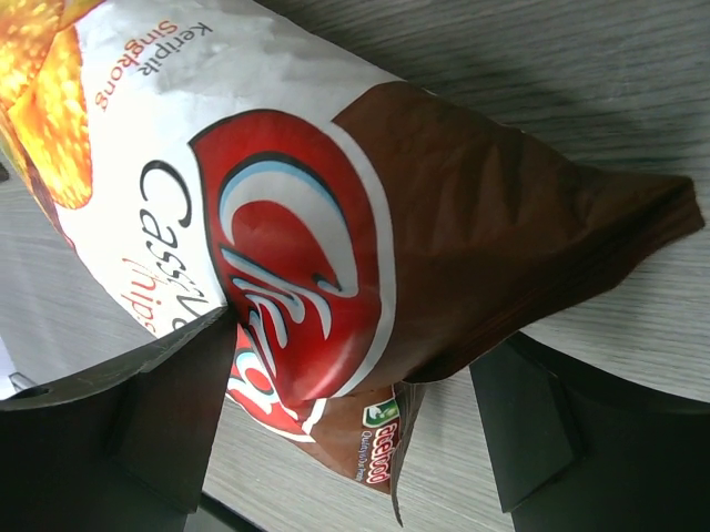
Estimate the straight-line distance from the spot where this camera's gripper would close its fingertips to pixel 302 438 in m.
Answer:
0.05

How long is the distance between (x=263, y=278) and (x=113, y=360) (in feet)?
0.13

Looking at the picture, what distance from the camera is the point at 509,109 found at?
133mm

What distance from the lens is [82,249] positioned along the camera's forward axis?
0.16 meters

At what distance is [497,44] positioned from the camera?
0.13m

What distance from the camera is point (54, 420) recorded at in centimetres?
6.2

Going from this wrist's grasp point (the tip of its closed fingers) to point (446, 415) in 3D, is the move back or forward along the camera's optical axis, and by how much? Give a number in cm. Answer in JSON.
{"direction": "forward", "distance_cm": 4.2}

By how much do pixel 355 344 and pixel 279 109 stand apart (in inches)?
2.28

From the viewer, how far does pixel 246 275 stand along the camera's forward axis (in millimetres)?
114

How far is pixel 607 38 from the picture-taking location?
114 mm

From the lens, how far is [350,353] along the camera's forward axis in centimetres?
10.7

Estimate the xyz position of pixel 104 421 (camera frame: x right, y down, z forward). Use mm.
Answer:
(-43, 27, 74)

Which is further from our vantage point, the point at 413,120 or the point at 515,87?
the point at 515,87

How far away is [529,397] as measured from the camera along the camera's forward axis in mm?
95

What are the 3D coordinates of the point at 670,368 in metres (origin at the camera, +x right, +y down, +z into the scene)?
(0.097, 0.032, 0.133)

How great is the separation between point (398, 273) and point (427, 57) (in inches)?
3.35

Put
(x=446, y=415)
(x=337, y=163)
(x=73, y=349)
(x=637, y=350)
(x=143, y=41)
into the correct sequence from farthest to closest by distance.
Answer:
(x=73, y=349), (x=446, y=415), (x=637, y=350), (x=143, y=41), (x=337, y=163)

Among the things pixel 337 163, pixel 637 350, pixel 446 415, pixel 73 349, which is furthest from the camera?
pixel 73 349

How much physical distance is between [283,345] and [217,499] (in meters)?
0.33

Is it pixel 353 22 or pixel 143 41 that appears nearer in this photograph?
pixel 143 41

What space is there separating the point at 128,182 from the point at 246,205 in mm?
45

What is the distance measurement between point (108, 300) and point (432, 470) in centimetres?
29.5

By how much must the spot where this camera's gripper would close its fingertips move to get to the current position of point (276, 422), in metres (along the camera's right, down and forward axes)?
(-0.026, 0.039, 0.008)

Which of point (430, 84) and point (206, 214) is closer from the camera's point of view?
point (206, 214)

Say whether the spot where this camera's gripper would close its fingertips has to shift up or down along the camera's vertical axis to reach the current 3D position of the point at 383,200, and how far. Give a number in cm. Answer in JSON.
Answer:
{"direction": "up", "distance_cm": 3.2}

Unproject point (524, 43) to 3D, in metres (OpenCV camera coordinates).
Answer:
(0.049, -0.064, 0.125)

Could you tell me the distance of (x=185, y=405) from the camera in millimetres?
107
